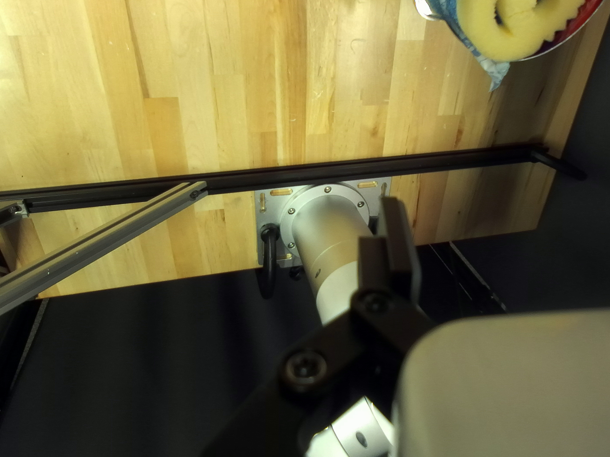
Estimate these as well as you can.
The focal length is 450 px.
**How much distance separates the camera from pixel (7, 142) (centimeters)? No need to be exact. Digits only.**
49

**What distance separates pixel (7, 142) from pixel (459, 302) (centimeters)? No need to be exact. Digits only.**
77

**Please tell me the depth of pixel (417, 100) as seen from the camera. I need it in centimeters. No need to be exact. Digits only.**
56

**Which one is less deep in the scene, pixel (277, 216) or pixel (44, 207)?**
pixel (44, 207)

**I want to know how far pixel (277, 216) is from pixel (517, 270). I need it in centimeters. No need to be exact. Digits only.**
47

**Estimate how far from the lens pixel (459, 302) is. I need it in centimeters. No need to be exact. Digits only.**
89

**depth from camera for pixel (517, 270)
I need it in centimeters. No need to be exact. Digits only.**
79

